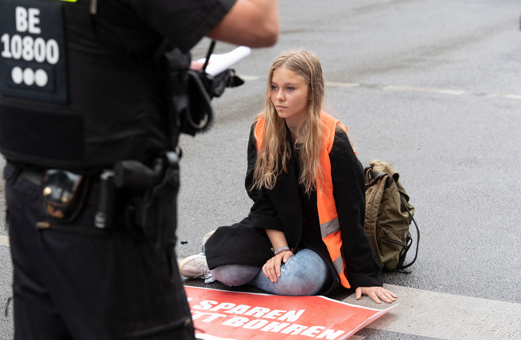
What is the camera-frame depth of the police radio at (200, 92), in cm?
328.5
